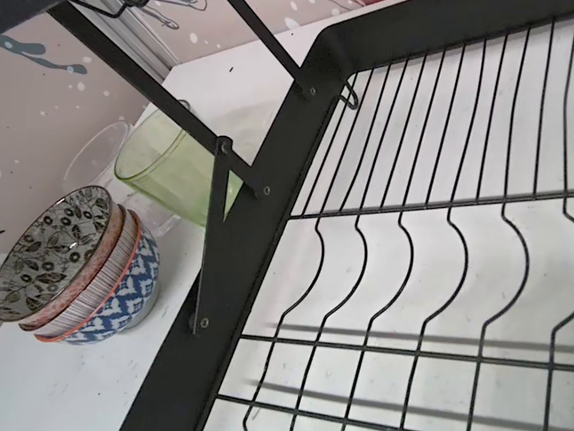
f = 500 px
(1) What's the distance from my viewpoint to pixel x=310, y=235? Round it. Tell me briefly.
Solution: 0.37 meters from the camera.
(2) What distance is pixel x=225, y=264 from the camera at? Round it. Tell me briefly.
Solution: Around 0.34 meters.
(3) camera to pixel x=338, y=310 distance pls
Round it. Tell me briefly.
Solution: Roughly 0.31 meters from the viewpoint.
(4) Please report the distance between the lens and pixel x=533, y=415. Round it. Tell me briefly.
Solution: Roughly 0.22 meters.
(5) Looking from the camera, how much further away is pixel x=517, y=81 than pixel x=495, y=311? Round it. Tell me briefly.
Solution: 0.07 meters more distance.
